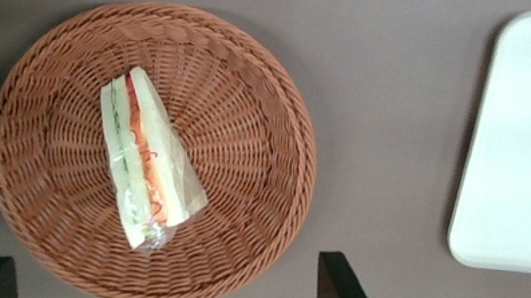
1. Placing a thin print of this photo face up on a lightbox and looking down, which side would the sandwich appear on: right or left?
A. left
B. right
A
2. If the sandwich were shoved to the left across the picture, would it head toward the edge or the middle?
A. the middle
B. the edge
B
